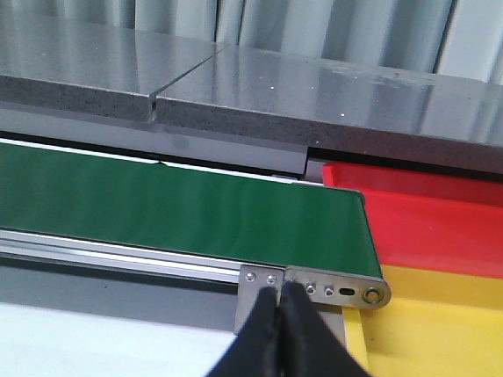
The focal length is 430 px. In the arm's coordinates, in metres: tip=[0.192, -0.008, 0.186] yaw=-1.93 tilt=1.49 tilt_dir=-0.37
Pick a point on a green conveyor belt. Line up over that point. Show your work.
Green conveyor belt: at (55, 192)
Where the gripper would land: below the picture
Error right in the picture ≈ -0.189 m
Error up in the picture ≈ 0.253 m
Picture right, in the arm's axes = (cos(yaw), sin(yaw)) = (cos(-1.93), sin(-1.93)) = (-0.352, -0.936)
Picture up, in the arm's axes = (-sin(yaw), cos(yaw)) = (0.936, -0.352)
Move = error right * picture right + error up * picture up = -0.189 * (-0.352, -0.936) + 0.253 * (0.936, -0.352) = (0.303, 0.088) m
New position = tip + move = (0.192, -0.008) + (0.303, 0.088) = (0.495, 0.080) m
Distance to move = sqrt(0.303^2 + 0.088^2) = 0.316 m
Lined up before moving (within 0.02 m)? 0.316 >= 0.02, so no
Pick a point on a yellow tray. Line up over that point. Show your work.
Yellow tray: at (463, 346)
Where the gripper would land: below the picture
Error right in the picture ≈ 0.169 m
Error up in the picture ≈ 0.187 m
Picture right, in the arm's axes = (cos(yaw), sin(yaw)) = (cos(-1.93), sin(-1.93)) = (-0.352, -0.936)
Picture up, in the arm's axes = (-sin(yaw), cos(yaw)) = (0.936, -0.352)
Move = error right * picture right + error up * picture up = 0.169 * (-0.352, -0.936) + 0.187 * (0.936, -0.352) = (0.116, -0.224) m
New position = tip + move = (0.192, -0.008) + (0.116, -0.224) = (0.308, -0.232) m
Distance to move = sqrt(0.116^2 + (-0.224)^2) = 0.252 m
Lined up before moving (within 0.02 m)? 0.252 >= 0.02, so no
